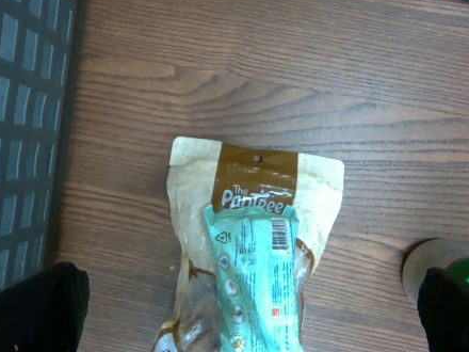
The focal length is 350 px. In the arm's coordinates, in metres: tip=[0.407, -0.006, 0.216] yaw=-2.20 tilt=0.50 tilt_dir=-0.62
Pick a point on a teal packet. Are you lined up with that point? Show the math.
Teal packet: at (252, 233)
Going straight down, the gripper lands at: (249, 212)
Error right in the picture ≈ 0.001 m
Error up in the picture ≈ -0.015 m
Picture right, in the arm's axes = (cos(yaw), sin(yaw)) = (cos(-2.20), sin(-2.20)) = (-0.589, -0.808)
Picture up, in the arm's axes = (-sin(yaw), cos(yaw)) = (0.808, -0.589)
Move = error right × picture right + error up × picture up = 0.001 × (-0.589, -0.808) + (-0.015) × (0.808, -0.589) = (-0.013, 0.008) m
Goal = tip + move = (0.407, -0.006) + (-0.013, 0.008) = (0.394, 0.002) m
Distance to move = √((-0.013)² + 0.008²) = 0.015 m
Lined up (within 0.02 m)? 0.015 < 0.02, so yes
